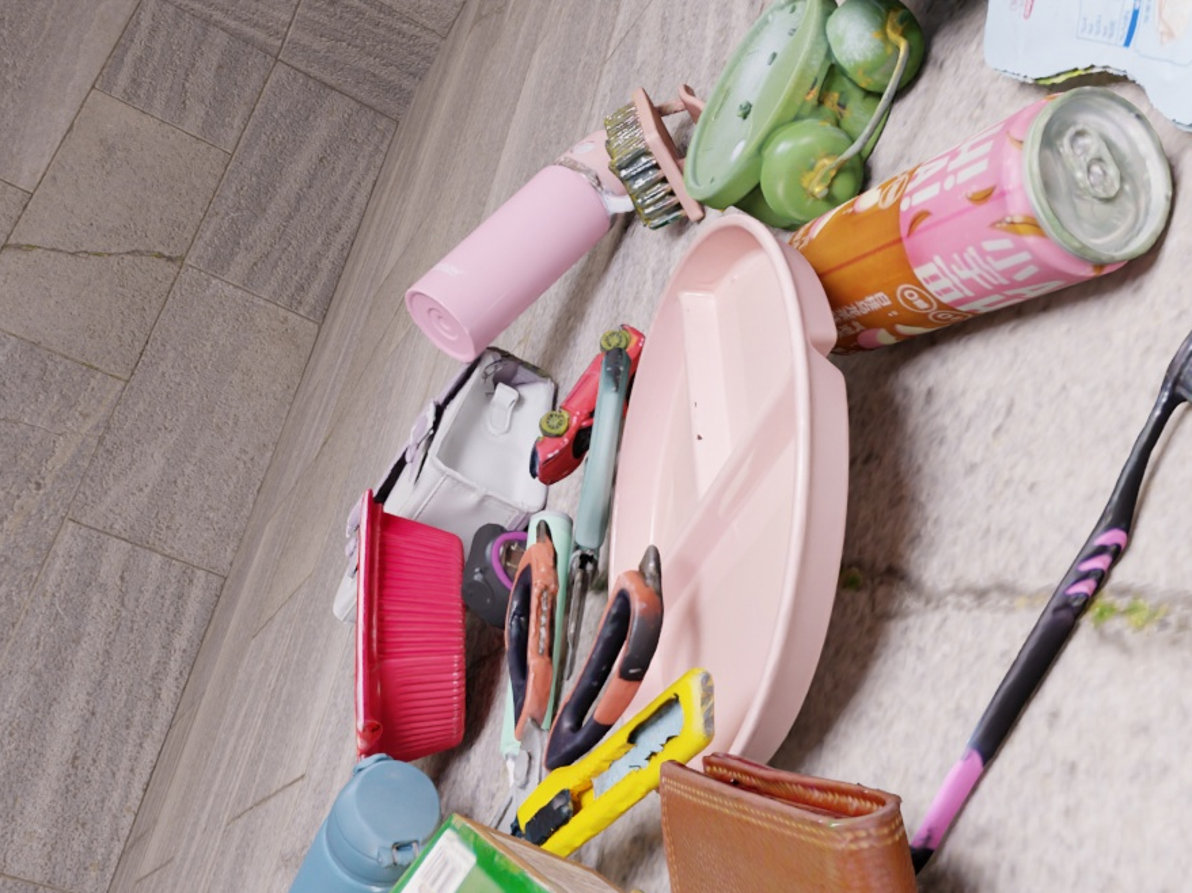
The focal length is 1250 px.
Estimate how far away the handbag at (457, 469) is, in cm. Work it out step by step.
Opposite edges: (332, 605), (555, 393)
Physical span across the view ≈ 22.7 cm
Span in pixels = √((555 − 332)² + (605 − 393)²) = 308 px
Depth = focal length × physical span ÷ span in pixels = 1250 × 22.7 ÷ 308 = 92.1 cm
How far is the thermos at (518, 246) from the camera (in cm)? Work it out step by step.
Opposite edges: (426, 336), (612, 171)
Physical span across the view ≈ 17.6 cm
Span in pixels = √((612 − 426)² + (336 − 171)²) = 249 px
Depth = focal length × physical span ÷ span in pixels = 1250 × 17.6 ÷ 249 = 88.4 cm
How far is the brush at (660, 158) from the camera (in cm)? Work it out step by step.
Opposite edges: (644, 89), (645, 226)
Physical span across the view ≈ 9.0 cm
Span in pixels = √((645 − 644)² + (226 − 89)²) = 137 px
Depth = focal length × physical span ÷ span in pixels = 1250 × 9.0 ÷ 137 = 82.1 cm
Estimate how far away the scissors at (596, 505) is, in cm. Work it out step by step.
Opposite edges: (615, 331), (573, 669)
Physical span across the view ≈ 17.6 cm
Span in pixels = √((615 − 573)² + (669 − 331)²) = 341 px
Depth = focal length × physical span ÷ span in pixels = 1250 × 17.6 ÷ 341 = 64.5 cm
